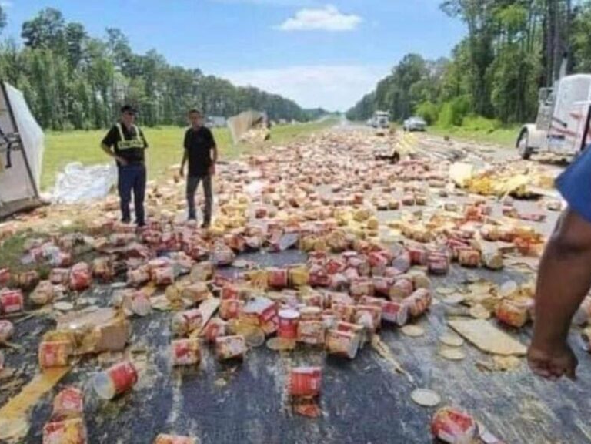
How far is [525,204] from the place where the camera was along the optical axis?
938 centimetres

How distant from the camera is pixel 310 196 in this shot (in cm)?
1053

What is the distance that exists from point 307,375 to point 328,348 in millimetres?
566

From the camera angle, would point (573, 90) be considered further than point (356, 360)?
Yes

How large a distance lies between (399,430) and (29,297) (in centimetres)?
354

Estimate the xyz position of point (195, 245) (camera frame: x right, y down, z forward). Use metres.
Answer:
(-1.12, 0.26, 6.37)

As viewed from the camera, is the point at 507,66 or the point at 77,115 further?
the point at 77,115

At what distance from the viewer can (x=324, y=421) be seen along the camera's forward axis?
2.82m

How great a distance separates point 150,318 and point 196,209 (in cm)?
536

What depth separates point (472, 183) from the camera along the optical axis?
37.1 ft

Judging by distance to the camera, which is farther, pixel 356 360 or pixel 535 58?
pixel 535 58

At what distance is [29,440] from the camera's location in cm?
274

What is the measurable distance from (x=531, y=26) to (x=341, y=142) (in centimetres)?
2857

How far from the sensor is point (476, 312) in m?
4.26

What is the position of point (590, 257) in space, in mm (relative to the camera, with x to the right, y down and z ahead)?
(660, 78, 1264)

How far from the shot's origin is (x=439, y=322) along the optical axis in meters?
4.12

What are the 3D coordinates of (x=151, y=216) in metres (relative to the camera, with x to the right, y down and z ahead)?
(-2.27, -0.09, 8.97)

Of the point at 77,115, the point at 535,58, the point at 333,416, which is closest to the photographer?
the point at 333,416

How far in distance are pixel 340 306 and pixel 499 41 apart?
183ft

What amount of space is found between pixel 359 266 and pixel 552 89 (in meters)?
14.4

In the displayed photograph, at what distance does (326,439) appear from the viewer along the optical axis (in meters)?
2.66

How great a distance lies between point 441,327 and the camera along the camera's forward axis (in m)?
4.03

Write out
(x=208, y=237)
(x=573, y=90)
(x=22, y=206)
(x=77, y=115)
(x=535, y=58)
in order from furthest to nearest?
(x=77, y=115)
(x=535, y=58)
(x=573, y=90)
(x=22, y=206)
(x=208, y=237)
